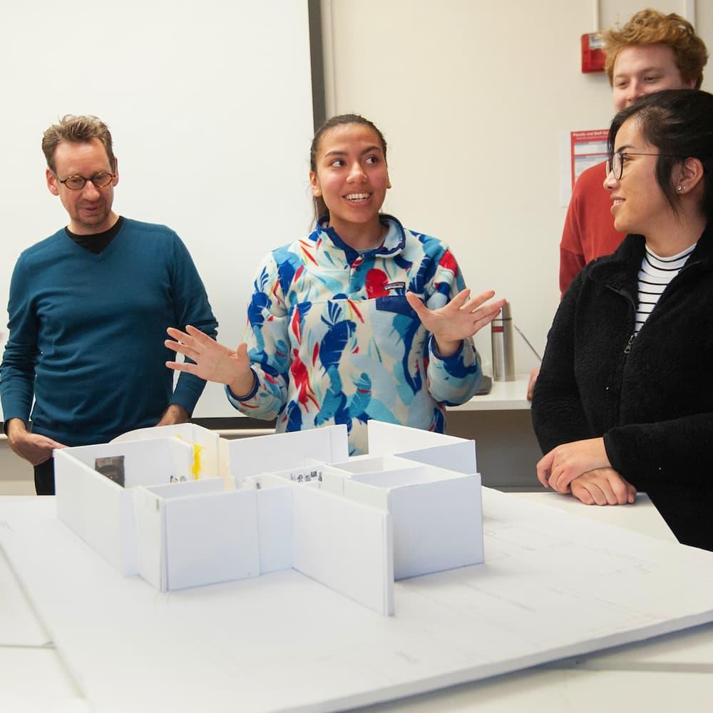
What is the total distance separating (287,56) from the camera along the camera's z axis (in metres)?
3.10

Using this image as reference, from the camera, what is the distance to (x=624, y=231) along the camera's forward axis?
1708 millimetres

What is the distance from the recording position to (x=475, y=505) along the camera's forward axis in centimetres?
116

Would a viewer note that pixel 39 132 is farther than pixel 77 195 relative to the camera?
Yes

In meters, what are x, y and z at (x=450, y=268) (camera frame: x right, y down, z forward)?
(0.22, -0.21, 2.03)

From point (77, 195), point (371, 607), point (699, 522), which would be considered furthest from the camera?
point (77, 195)

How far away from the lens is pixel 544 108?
3.08 metres

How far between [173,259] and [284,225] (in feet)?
2.21

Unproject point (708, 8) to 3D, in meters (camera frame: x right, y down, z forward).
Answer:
(1.21, -1.19, 2.94)

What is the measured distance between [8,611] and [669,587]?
0.80m

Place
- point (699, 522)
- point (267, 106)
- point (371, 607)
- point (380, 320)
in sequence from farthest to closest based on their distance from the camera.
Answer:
point (267, 106)
point (380, 320)
point (699, 522)
point (371, 607)

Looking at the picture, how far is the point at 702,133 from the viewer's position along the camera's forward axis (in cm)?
171

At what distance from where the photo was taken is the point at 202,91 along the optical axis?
3.16 m

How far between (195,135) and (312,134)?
44cm

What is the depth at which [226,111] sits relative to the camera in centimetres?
315

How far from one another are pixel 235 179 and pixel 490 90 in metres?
0.99

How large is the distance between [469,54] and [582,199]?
100 centimetres

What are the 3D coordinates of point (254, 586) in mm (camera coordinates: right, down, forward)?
(-130, 293, 1088)

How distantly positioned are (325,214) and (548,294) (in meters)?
1.28

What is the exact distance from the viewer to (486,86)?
3109mm

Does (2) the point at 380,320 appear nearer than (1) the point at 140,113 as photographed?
Yes

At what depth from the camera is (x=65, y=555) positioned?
4.13 ft
